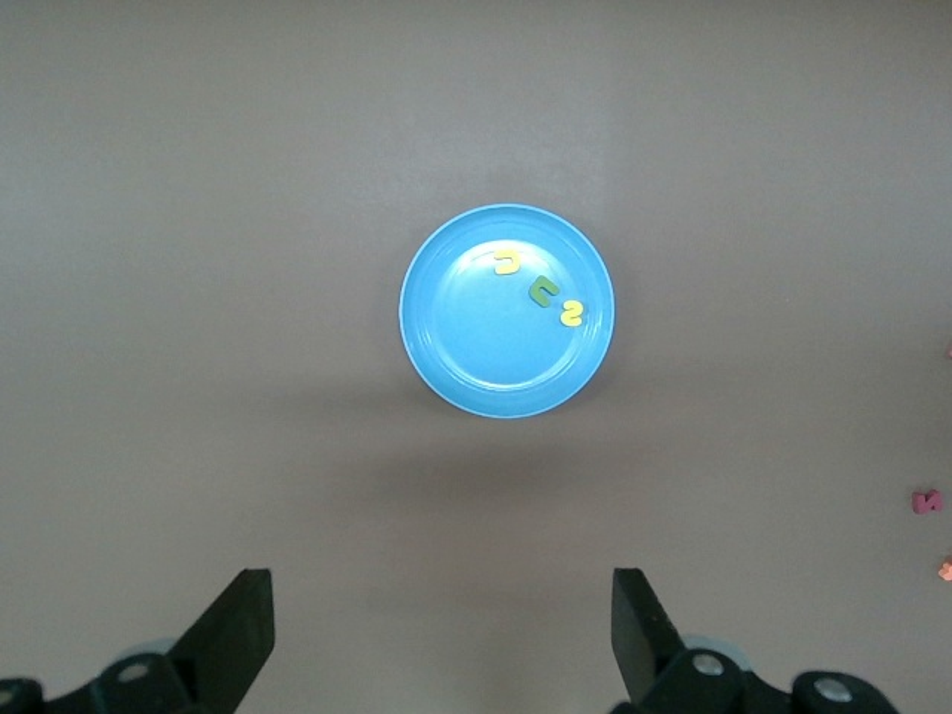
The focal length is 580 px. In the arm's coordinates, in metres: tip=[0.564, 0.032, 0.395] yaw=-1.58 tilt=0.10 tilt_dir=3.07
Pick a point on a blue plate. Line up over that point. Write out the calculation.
Blue plate: at (476, 342)
Going straight down, the gripper lands at: (472, 350)
Offset right in the image ≈ 0.004 m
Offset up in the image ≈ 0.007 m
Image right, in the arm's axes = (cos(yaw), sin(yaw)) = (cos(-1.58), sin(-1.58)) = (-0.009, -1.000)
Image up, in the arm's axes = (-sin(yaw), cos(yaw)) = (1.000, -0.009)
Move = offset right · image right + offset up · image up = 0.004 · (-0.009, -1.000) + 0.007 · (1.000, -0.009) = (0.007, -0.004) m
Target = tip + move = (0.564, 0.032) + (0.007, -0.004) = (0.571, 0.028) m
Length of the move = √(0.007² + (-0.004)²) = 0.008 m
Lined up before the move (within 0.02 m)? 0.008 < 0.02, so yes
